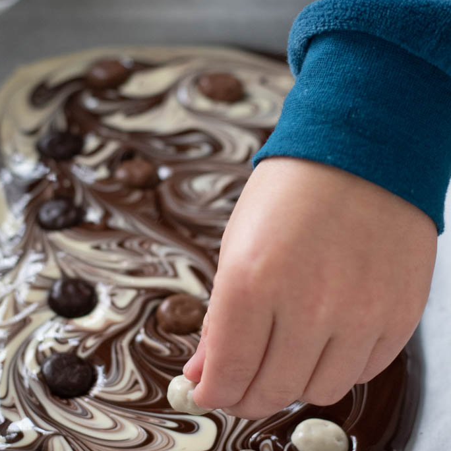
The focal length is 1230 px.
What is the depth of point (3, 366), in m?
0.397
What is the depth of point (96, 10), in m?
0.528
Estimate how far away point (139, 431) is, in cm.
37.8
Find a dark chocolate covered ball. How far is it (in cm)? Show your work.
Pixel: (67, 375)
Endpoints: (41, 366), (93, 382)
Size in pixels = √((93 - 41)² + (382 - 366)²) = 54 px
True size ≈ 1.7 cm
Distance = focal length × true size / size in pixels = 1230 × 1.7 / 54 = 38.7 cm
